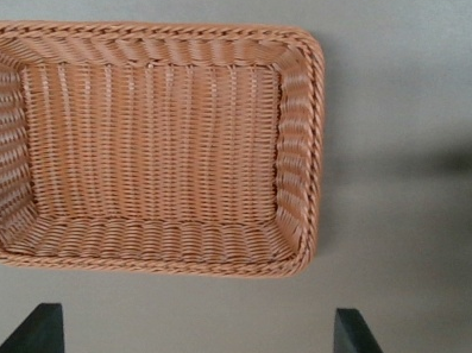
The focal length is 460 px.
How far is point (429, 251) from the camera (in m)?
0.52
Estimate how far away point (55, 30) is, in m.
0.43
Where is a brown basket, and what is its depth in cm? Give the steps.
Position in the image: (143, 29)
Endpoints: (137, 270), (142, 24)
Span in the image = √((142 - 137)² + (270 - 24)²) = 246 px
Real span ≈ 24.4 cm
Distance from the camera = focal length × real span / span in the image = 460 × 24.4 / 246 = 45.6 cm
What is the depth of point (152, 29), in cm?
42.3
